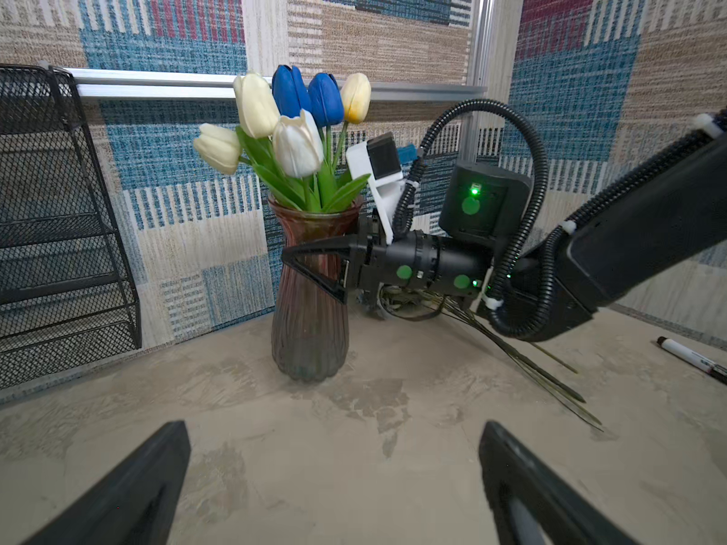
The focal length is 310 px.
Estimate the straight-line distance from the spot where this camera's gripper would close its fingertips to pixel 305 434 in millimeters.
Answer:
302

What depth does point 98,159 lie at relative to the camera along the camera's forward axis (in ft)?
1.262

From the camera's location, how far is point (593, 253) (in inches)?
10.16

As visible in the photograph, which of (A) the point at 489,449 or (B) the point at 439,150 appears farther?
(B) the point at 439,150

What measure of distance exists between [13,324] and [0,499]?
214mm

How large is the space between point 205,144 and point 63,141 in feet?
0.872

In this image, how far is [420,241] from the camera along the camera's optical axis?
307 millimetres

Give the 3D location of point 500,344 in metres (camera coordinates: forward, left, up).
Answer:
(0.514, -0.216, -0.106)

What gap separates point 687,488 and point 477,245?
0.301m

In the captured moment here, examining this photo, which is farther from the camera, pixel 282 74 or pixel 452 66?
pixel 452 66

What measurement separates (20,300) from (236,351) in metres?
0.296

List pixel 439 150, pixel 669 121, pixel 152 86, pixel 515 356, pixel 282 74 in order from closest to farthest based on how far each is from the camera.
1. pixel 282 74
2. pixel 152 86
3. pixel 515 356
4. pixel 669 121
5. pixel 439 150

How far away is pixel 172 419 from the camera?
36.8cm

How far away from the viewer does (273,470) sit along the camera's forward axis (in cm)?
32.1

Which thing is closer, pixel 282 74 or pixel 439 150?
pixel 282 74

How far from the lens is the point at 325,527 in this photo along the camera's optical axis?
280 mm

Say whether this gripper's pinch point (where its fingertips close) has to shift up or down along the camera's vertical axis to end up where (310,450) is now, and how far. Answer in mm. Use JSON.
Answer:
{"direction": "down", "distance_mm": 140}

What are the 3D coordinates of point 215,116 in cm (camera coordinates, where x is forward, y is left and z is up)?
(46.1, 23.8, 23.3)

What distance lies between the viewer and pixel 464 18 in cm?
71.9

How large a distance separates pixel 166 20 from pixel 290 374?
0.474 meters

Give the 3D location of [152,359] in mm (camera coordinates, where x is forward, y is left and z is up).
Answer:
(460, 338, -130)

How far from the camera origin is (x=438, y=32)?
0.685m

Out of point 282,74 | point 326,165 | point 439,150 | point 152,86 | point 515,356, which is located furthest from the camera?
point 439,150

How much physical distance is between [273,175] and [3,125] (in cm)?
29.3

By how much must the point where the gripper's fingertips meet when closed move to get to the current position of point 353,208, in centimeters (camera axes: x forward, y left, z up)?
(21.3, 0.2, 10.9)

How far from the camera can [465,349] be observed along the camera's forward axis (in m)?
0.511

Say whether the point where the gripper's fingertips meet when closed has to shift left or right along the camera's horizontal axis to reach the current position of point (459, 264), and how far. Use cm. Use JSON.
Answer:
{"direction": "right", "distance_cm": 10.1}
